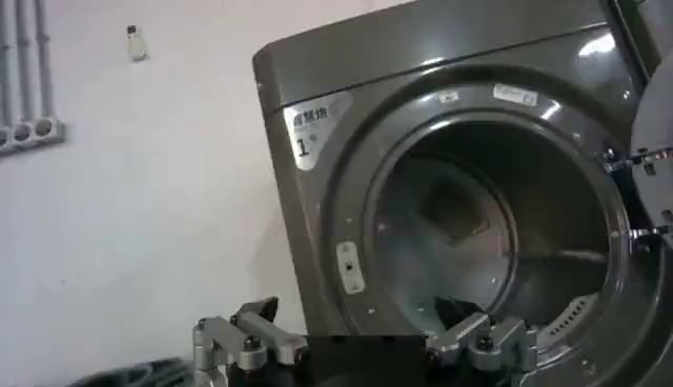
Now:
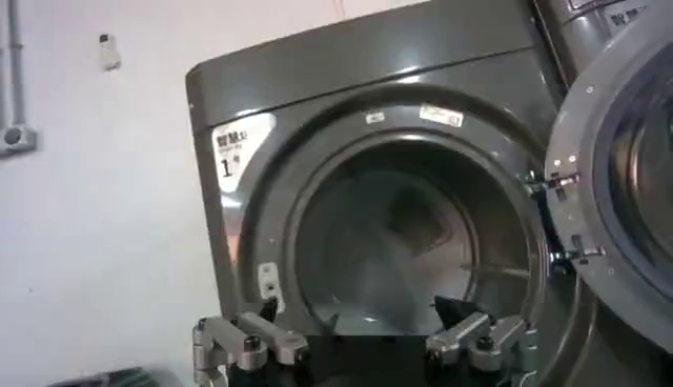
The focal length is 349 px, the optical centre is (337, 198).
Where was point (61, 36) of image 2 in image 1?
[88, 27]
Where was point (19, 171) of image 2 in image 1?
[48, 163]
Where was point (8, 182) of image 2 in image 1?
[39, 174]
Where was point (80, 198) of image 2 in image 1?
[108, 190]
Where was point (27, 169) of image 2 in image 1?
[57, 161]
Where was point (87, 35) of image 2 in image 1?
[114, 27]
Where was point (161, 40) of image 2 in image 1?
[188, 31]
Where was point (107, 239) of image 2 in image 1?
[136, 231]
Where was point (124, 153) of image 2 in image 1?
[152, 145]
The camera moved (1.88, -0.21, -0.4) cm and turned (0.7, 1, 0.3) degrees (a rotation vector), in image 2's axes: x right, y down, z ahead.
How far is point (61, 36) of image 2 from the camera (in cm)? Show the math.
Same point in image 1: (88, 27)
Lens distortion: small
Corrected for the turn = (88, 27) rotated by (-0.7, -1, -0.3) degrees = (79, 31)
Parallax in x = 79 − 61 = 18 px
Pixels from centre = 79 − 337 = -258 px
Depth = (focal length × move right − pixels from centre × move ahead) ÷ parallax = (349 × 1.88 − (-258) × (-0.4)) ÷ 18 = (656.12 − 103.2) ÷ 18 = 552.92 ÷ 18 = 30.7 cm
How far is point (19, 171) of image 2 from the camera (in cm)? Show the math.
Same point in image 1: (48, 163)
Lens distortion: small
Corrected for the turn = (48, 163) rotated by (-0.7, -1, -0.3) degrees = (38, 168)
Parallax in x = 38 − 19 = 19 px
Pixels from centre = 38 − 337 = -299 px
Depth = (focal length × move right − pixels from centre × move ahead) ÷ parallax = (349 × 1.88 − (-299) × (-0.4)) ÷ 19 = (656.12 − 119.6) ÷ 19 = 536.52 ÷ 19 = 28.2 cm
